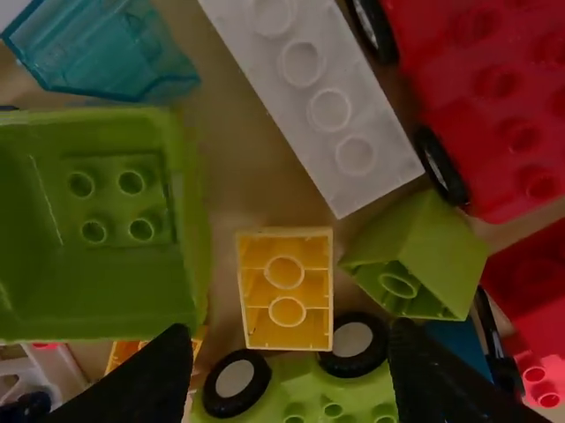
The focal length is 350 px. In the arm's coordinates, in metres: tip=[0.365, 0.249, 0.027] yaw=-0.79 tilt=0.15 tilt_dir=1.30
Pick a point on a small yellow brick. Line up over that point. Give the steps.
Small yellow brick: at (286, 292)
Going straight down, the gripper lands at: (297, 289)
Gap right in the picture: about -0.004 m
Gap up in the picture: about -0.002 m
Picture right, in the arm's axes = (cos(yaw), sin(yaw)) = (cos(-0.79), sin(-0.79)) = (0.704, -0.710)
Picture up, in the arm's axes = (-sin(yaw), cos(yaw)) = (0.710, 0.704)
Move = gap right * picture right + gap up * picture up = -0.004 * (0.704, -0.710) + (-0.002) * (0.710, 0.704) = (-0.004, 0.001) m
New position = tip + move = (0.365, 0.249) + (-0.004, 0.001) = (0.361, 0.250) m
Distance to move = sqrt((-0.004)^2 + 0.001^2) = 0.004 m
Lined up before the move (within 0.02 m)? 0.004 < 0.02, so yes
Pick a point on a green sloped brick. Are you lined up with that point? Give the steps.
Green sloped brick: at (415, 255)
Going straight down, the gripper lands at: (297, 289)
Gap right in the picture: about 0.037 m
Gap up in the picture: about 0.016 m
Picture right, in the arm's axes = (cos(yaw), sin(yaw)) = (cos(-0.79), sin(-0.79)) = (0.704, -0.710)
Picture up, in the arm's axes = (-sin(yaw), cos(yaw)) = (0.710, 0.704)
Move = gap right * picture right + gap up * picture up = 0.037 * (0.704, -0.710) + 0.016 * (0.710, 0.704) = (0.037, -0.015) m
New position = tip + move = (0.365, 0.249) + (0.037, -0.015) = (0.402, 0.234) m
Distance to move = sqrt(0.037^2 + (-0.015)^2) = 0.040 m
Lined up (within 0.02 m)? 0.040 >= 0.02, so no
